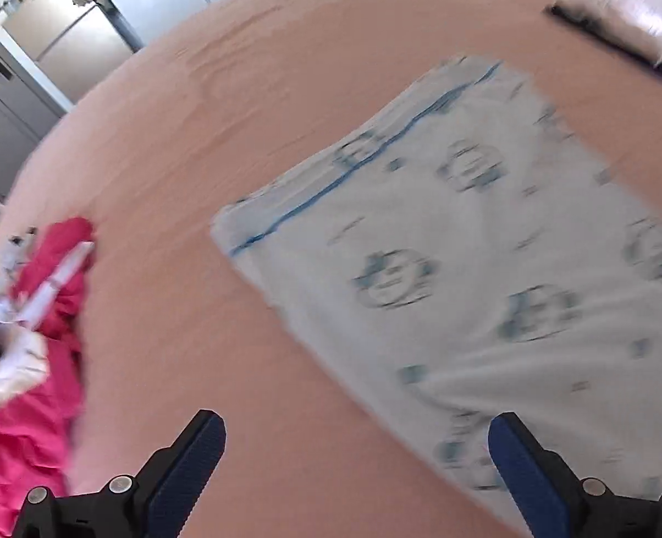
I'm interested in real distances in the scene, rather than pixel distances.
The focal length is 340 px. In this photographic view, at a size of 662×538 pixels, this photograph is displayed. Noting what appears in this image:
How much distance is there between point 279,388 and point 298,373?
1.4cm

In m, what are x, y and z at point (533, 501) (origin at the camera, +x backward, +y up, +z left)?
(-0.061, -0.059, -0.053)

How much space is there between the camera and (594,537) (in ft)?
0.118

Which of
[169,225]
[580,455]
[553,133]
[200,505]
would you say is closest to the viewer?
[580,455]

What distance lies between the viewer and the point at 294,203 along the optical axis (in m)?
0.230

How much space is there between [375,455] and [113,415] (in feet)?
0.650

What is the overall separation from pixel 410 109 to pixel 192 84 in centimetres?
34.7

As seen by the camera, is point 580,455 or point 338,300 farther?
point 338,300

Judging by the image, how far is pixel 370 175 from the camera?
0.223 metres

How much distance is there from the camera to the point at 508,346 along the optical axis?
146mm

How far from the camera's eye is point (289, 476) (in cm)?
15.0

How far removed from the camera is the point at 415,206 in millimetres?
201

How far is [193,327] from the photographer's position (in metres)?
0.211

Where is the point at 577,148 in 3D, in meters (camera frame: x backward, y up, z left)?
(-0.187, 0.095, -0.173)

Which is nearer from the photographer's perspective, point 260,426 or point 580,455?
point 580,455

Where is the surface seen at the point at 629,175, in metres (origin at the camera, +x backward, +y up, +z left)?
(-0.165, 0.077, -0.208)

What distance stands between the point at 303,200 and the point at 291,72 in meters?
0.203

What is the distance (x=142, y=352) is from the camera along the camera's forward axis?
0.710 ft

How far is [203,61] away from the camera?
45.5cm

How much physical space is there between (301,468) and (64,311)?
0.272 meters

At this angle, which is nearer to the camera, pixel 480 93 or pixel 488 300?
pixel 488 300

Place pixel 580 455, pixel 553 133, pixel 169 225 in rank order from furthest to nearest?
pixel 169 225 > pixel 553 133 > pixel 580 455

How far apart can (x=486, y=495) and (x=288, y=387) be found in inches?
4.54
